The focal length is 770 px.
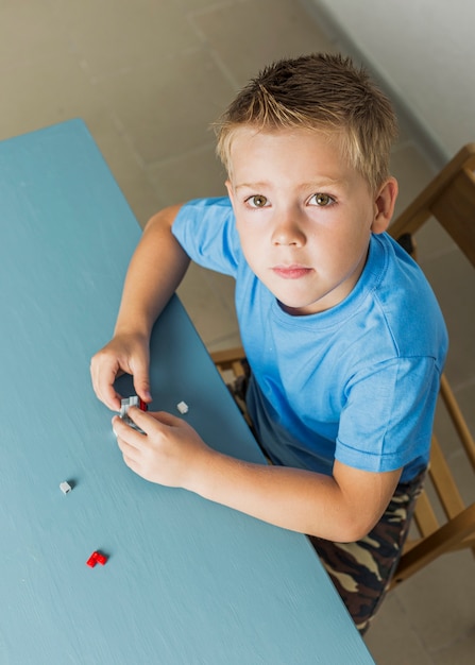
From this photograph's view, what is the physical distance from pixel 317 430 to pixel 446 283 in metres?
1.17

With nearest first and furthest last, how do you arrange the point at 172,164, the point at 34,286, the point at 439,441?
the point at 34,286 → the point at 439,441 → the point at 172,164

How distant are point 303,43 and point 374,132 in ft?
6.26

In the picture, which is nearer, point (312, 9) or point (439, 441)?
point (439, 441)

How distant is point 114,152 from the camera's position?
2.38 m

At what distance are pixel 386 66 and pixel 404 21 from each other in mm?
192

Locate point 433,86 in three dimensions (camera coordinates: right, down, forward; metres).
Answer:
(0.59, -0.74, 2.33)

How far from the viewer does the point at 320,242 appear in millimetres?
885

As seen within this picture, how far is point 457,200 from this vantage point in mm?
1235

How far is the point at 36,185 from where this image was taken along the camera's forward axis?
1154 millimetres

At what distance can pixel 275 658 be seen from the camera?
80cm

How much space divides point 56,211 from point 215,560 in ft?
1.85

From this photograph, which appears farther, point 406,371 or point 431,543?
point 431,543

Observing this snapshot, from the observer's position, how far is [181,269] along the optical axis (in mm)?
1179

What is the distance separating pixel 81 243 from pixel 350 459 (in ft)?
1.60

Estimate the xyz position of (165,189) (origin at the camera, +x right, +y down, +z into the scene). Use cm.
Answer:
(-22, -43, 231)

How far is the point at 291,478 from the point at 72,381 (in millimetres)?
303

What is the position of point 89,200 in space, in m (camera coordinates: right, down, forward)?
(-0.22, -0.20, 1.14)

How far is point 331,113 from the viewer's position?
870 mm

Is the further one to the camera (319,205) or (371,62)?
(371,62)

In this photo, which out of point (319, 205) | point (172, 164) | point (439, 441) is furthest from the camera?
point (172, 164)

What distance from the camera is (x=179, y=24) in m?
2.69

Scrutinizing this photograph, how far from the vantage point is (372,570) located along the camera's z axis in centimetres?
116
